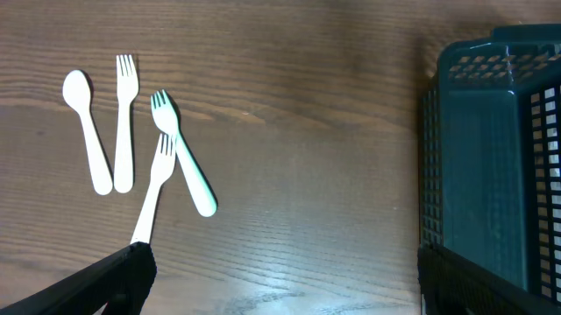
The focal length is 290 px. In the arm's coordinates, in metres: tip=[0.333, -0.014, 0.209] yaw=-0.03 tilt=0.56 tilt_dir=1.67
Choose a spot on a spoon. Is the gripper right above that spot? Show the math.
Spoon: pixel (76, 93)
Spot straight below the gripper: (296, 209)
Gap right in the image ≈ -0.272 m
Gap up in the image ≈ 0.136 m
Image right, in the arm's axes = (cos(yaw), sin(yaw)) = (cos(-0.03), sin(-0.03)) = (1.000, -0.030)
Image up, in the arm's axes = (-sin(yaw), cos(yaw)) = (0.030, 1.000)
Move = gap right · image right + gap up · image up = -0.272 · (1.000, -0.030) + 0.136 · (0.030, 1.000) = (-0.268, 0.144) m
Target = tip + move = (0.333, -0.014) + (-0.268, 0.144) = (0.065, 0.130) m
Length of the move = √((-0.268)² + 0.144²) = 0.304 m
Lined up (within 0.02 m)? 0.304 ≥ 0.02, so no
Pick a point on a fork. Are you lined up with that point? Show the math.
Fork: pixel (127, 78)
Spot straight below the gripper: (296, 209)
Gap right in the image ≈ -0.207 m
Gap up in the image ≈ 0.154 m
Image right, in the arm's axes = (cos(yaw), sin(yaw)) = (cos(-0.03), sin(-0.03)) = (1.000, -0.030)
Image up, in the arm's axes = (-sin(yaw), cos(yaw)) = (0.030, 1.000)
Move = gap right · image right + gap up · image up = -0.207 · (1.000, -0.030) + 0.154 · (0.030, 1.000) = (-0.202, 0.160) m
Target = tip + move = (0.333, -0.014) + (-0.202, 0.160) = (0.131, 0.146) m
Length of the move = √((-0.202)² + 0.160²) = 0.258 m
Lined up (within 0.02 m)? 0.258 ≥ 0.02, so no
